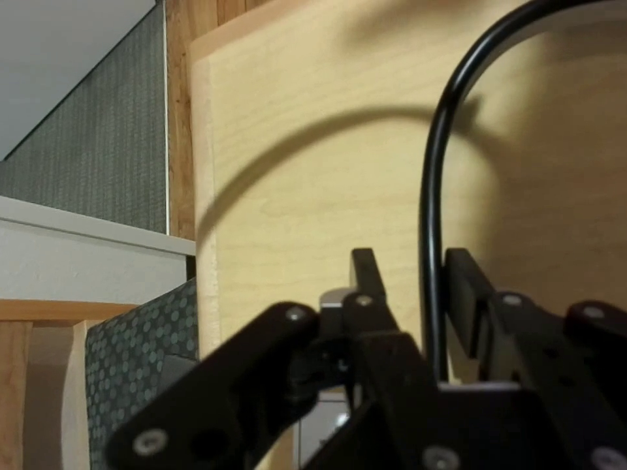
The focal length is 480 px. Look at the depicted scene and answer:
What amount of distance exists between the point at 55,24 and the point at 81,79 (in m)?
0.237

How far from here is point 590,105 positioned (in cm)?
16.7

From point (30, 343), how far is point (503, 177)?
78.6cm

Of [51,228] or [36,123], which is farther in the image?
[36,123]

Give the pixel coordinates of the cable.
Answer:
[433,176]

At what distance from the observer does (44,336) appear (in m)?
0.769

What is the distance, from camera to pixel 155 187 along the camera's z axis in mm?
1406

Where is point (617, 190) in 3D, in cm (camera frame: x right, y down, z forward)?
(10.2, -1.5, 15.8)

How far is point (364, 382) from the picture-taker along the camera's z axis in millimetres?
94

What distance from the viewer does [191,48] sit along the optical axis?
0.921ft

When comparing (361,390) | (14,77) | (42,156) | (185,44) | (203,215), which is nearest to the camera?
(361,390)

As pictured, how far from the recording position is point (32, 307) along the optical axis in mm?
729

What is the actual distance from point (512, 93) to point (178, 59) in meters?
1.459

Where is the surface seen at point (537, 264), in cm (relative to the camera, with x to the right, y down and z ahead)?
(7.8, 1.0, 16.6)

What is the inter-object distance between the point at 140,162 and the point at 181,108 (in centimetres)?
21.0

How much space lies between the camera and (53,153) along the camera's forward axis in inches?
67.68

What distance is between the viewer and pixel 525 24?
17.1cm
